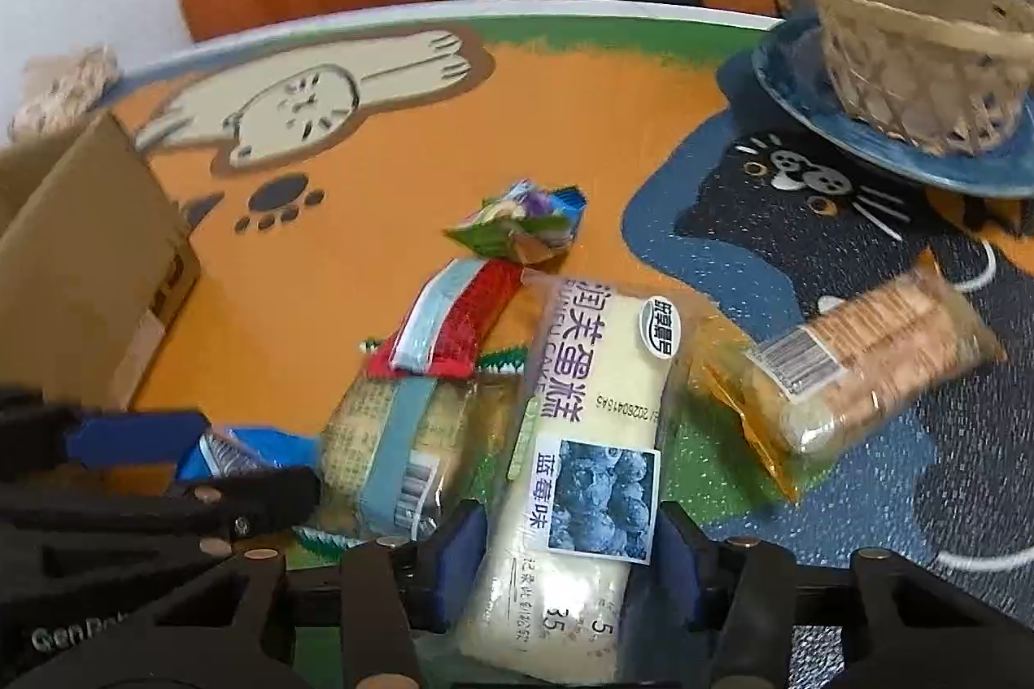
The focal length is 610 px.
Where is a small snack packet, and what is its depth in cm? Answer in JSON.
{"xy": [530, 223], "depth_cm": 19.9}
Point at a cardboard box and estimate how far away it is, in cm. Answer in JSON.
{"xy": [54, 274], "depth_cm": 16.7}
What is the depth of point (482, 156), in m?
0.28
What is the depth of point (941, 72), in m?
0.18
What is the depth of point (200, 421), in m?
0.17
